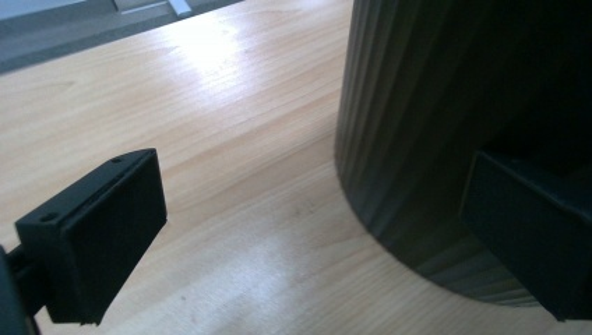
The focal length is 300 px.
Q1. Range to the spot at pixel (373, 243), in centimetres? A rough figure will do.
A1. Close to 19 centimetres.

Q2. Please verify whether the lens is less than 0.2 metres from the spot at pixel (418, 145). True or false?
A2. true

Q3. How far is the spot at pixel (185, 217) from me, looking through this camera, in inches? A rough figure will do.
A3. Somewhere near 8 inches.

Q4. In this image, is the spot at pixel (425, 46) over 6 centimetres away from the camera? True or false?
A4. true

